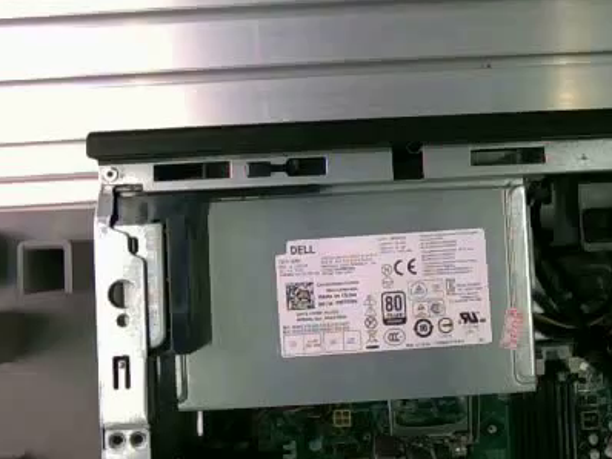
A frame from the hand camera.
Operator: How far does the camera sit from the surface at (229, 260)?
Robot: Estimated at 8.9 in.
Operator: How far does the camera sit from the surface at (149, 429)?
Robot: Estimated at 8.3 in.
Operator: How far does the camera sit from the surface at (114, 346)?
Robot: Estimated at 8.4 in.
Operator: How far does the camera sit from the surface at (515, 370)?
Robot: Estimated at 8.5 in.
Operator: How far does the camera sit from the surface at (605, 52)?
Robot: Estimated at 14.5 in.
Operator: How far does the camera sit from the surface at (60, 406)?
Robot: Estimated at 15.2 in.
Operator: Please tell me the depth of the surface at (335, 17) as seen from the camera.
Robot: It's about 15.1 in away.
Operator: how far between the surface at (605, 52) and the surface at (149, 429)
Robot: Estimated: 13.4 in.
